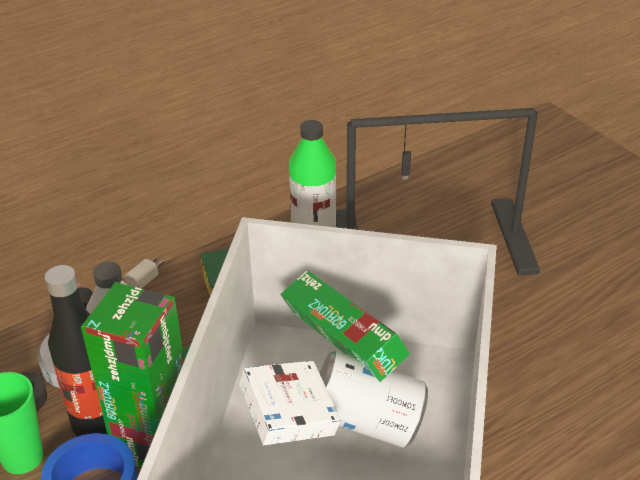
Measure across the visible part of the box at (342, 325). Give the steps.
Physical size ≈ 4.9 cm
Edges: (330, 342), (358, 307)
Size in pixels = √((358 - 330)² + (342 - 307)²) = 45 px
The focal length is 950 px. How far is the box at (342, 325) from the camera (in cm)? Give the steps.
Depth = focal length × physical size / size in pixels = 950 × 4.9 / 45 = 103.4 cm
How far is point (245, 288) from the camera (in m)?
1.148
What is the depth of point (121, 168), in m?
2.791
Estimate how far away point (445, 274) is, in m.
1.114
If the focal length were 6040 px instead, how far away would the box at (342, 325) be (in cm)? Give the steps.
Depth = focal length × physical size / size in pixels = 6040 × 4.9 / 45 = 657.7 cm
